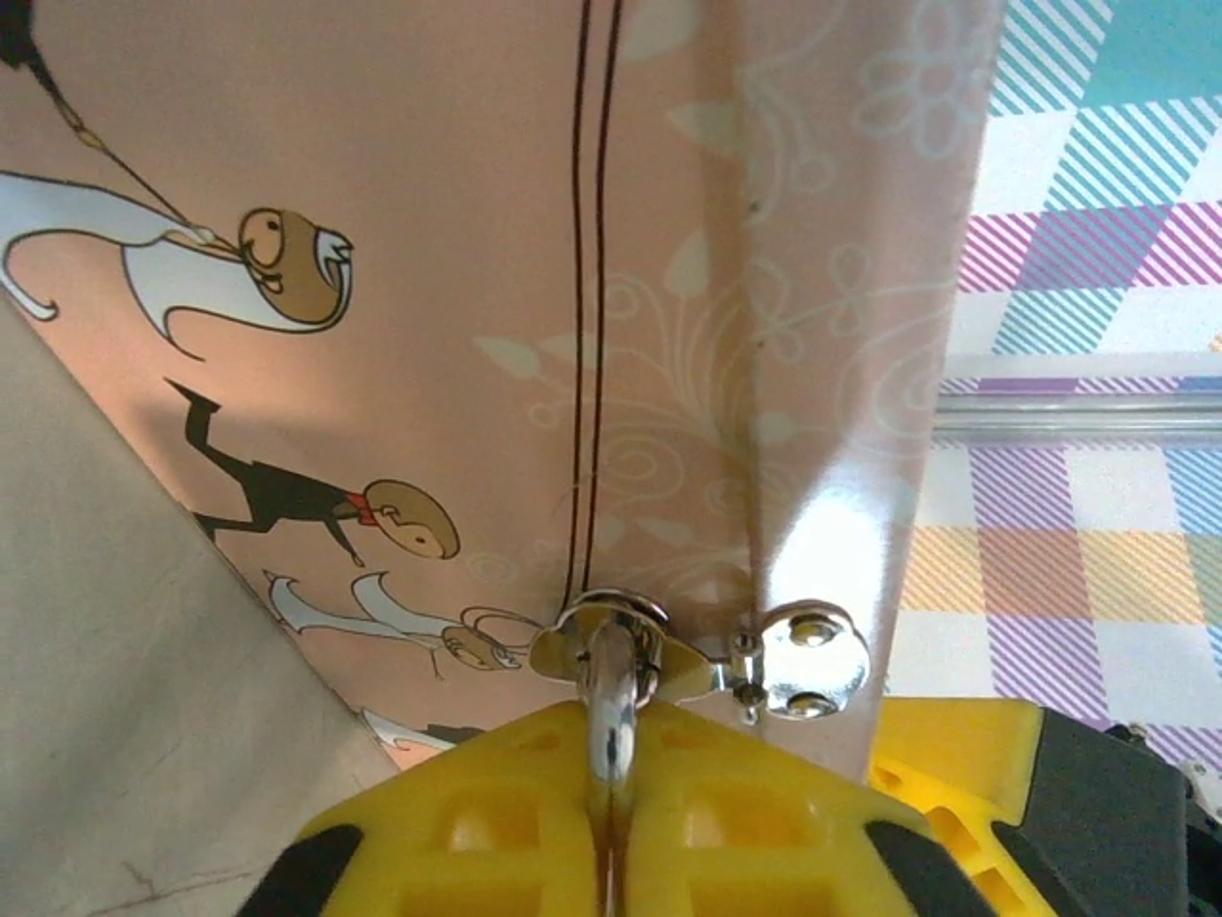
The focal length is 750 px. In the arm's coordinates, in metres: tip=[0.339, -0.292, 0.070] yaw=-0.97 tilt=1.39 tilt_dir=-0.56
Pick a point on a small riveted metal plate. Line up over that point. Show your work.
Small riveted metal plate: pixel (806, 660)
Where the gripper would land: (242, 714)
Error right in the image: about -0.005 m (measured in the arm's xy plane; from this camera angle, the point appears right of the landing spot)
Error up in the image: about 0.013 m
Image right, in the arm's axes = (cos(yaw), sin(yaw)) = (cos(-0.97), sin(-0.97)) = (0.565, -0.825)
Image up, in the arm's axes = (-sin(yaw), cos(yaw)) = (0.825, 0.565)
Move = error right * image right + error up * image up = -0.005 * (0.565, -0.825) + 0.013 * (0.825, 0.565) = (0.008, 0.011) m
Target = tip + move = (0.339, -0.292) + (0.008, 0.011) = (0.347, -0.281) m
Length of the move = sqrt(0.008^2 + 0.011^2) = 0.014 m
Lined up before the move (within 0.02 m)? 0.014 < 0.02, so yes
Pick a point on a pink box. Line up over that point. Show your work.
Pink box: pixel (382, 287)
Where the gripper would land: (242, 714)
Error right in the image: about -0.032 m (measured in the arm's xy plane; from this camera angle, the point appears right of the landing spot)
Error up in the image: about 0.051 m
Image right, in the arm's axes = (cos(yaw), sin(yaw)) = (cos(-0.97), sin(-0.97)) = (0.565, -0.825)
Image up, in the arm's axes = (-sin(yaw), cos(yaw)) = (0.825, 0.565)
Move = error right * image right + error up * image up = -0.032 * (0.565, -0.825) + 0.051 * (0.825, 0.565) = (0.024, 0.055) m
Target = tip + move = (0.339, -0.292) + (0.024, 0.055) = (0.363, -0.237) m
Length of the move = sqrt(0.024^2 + 0.055^2) = 0.060 m
Lined up before the move (within 0.02 m)? 0.060 >= 0.02, so no
